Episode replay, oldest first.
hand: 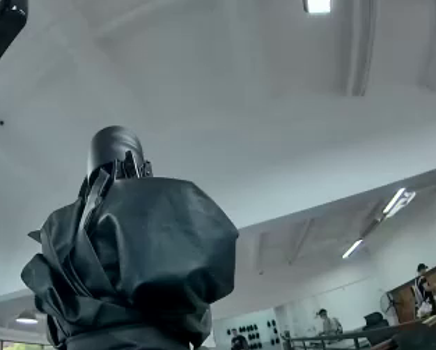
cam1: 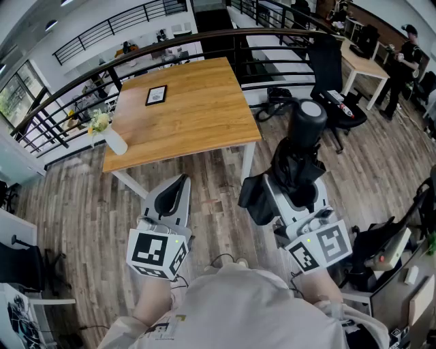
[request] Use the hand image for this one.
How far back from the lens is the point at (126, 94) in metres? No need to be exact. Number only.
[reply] 2.3
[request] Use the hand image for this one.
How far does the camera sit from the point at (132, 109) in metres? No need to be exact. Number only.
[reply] 2.4
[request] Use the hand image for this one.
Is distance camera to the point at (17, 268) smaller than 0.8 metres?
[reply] No.
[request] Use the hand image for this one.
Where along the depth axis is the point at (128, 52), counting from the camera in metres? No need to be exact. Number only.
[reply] 2.0
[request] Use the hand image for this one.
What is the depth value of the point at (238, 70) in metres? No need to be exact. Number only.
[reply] 2.5
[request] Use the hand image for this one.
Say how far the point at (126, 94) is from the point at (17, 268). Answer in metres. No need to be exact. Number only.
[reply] 2.7
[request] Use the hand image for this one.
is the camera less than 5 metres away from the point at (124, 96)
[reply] Yes.
